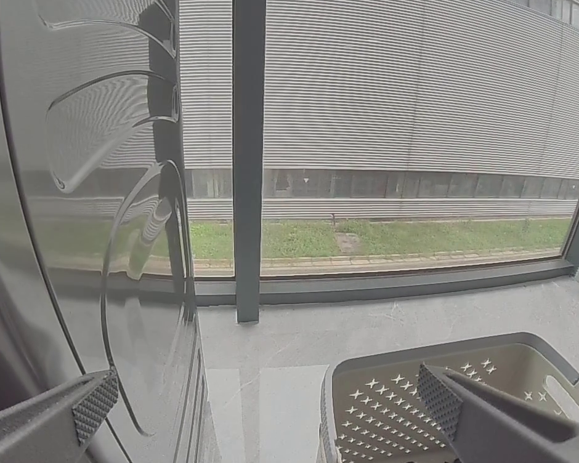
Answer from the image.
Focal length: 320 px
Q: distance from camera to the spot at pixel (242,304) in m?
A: 0.915
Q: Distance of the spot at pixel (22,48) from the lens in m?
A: 0.092
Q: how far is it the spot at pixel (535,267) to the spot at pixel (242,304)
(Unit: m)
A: 1.246
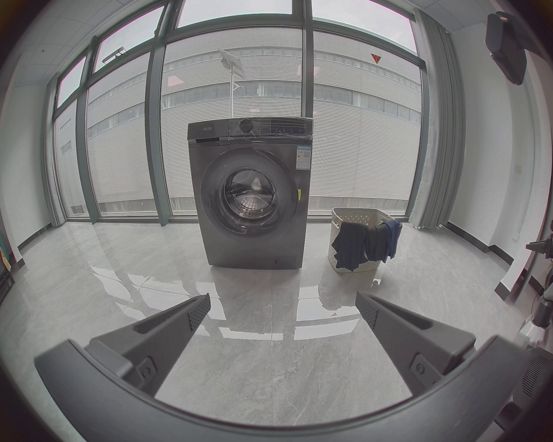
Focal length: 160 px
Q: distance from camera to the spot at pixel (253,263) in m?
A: 0.922
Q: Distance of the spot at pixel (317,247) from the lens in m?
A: 1.186
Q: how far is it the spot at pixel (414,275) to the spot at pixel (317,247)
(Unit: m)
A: 0.753
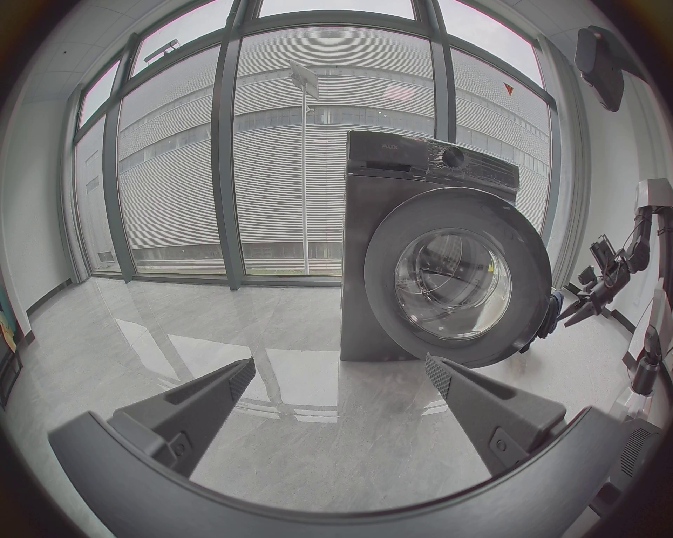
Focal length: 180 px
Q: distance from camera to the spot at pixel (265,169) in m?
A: 1.092
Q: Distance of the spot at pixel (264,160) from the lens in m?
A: 1.069
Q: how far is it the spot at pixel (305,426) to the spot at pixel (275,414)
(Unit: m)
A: 0.114
